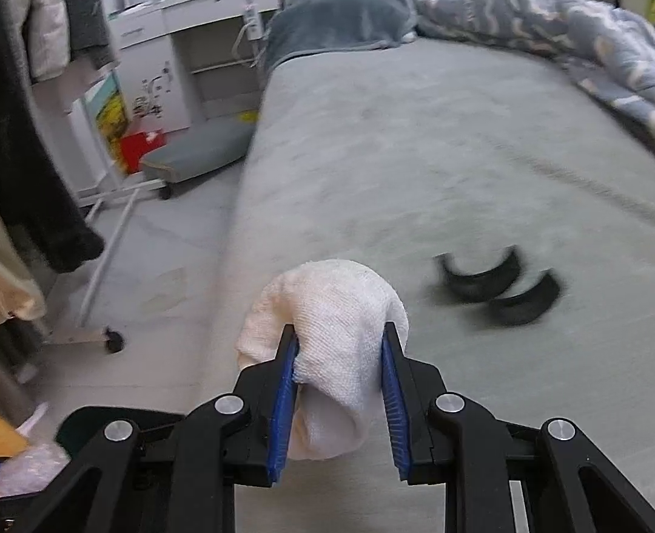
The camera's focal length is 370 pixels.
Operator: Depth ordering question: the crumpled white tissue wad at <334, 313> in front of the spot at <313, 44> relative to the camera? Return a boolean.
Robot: true
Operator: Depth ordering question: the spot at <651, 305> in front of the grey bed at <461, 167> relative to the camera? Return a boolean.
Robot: true
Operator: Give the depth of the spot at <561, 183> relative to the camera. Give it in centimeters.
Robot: about 28.7 cm
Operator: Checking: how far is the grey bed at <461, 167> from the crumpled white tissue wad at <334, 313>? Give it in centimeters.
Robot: about 26.6 cm
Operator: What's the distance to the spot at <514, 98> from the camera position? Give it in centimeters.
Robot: about 46.1 cm
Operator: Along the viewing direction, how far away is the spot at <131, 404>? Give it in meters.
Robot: about 0.651 m
